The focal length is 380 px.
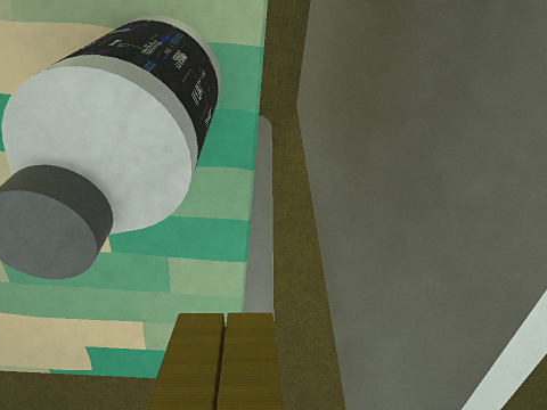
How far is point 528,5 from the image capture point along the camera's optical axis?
0.168 m

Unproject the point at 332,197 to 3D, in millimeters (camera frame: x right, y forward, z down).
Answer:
(83, 542, -10)

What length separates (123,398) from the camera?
6.688 ft

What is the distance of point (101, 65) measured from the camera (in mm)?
123

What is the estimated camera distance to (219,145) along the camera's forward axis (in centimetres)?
24.6

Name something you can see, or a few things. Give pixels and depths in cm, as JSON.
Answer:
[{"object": "bottle", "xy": [100, 146], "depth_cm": 11.2}]

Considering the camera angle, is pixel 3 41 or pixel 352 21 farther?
pixel 352 21

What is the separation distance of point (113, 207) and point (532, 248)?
6.25 inches

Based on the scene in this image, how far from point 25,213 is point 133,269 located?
22.1 cm

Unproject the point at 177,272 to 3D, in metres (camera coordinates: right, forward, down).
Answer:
(-0.077, 0.309, 0.055)

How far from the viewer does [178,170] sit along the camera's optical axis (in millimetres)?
134

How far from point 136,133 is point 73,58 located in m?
0.037

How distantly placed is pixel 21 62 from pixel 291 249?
1.288 m

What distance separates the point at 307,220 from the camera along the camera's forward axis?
4.536 feet

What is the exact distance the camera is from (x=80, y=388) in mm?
1987

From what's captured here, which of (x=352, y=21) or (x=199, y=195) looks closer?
(x=199, y=195)

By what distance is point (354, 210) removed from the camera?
42.0 centimetres

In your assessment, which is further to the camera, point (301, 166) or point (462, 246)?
point (301, 166)
